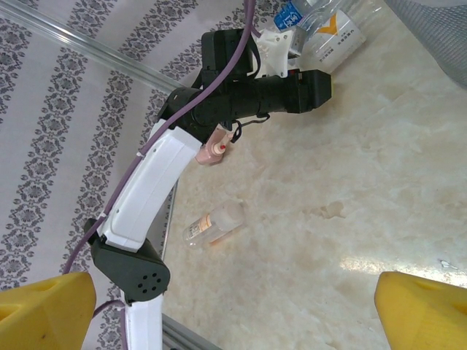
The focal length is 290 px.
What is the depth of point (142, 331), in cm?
44.5
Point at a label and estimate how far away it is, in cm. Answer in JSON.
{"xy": [203, 224], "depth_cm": 60.7}
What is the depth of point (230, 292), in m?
0.579
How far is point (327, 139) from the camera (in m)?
0.488
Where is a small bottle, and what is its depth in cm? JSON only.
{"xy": [226, 218], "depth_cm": 57.3}
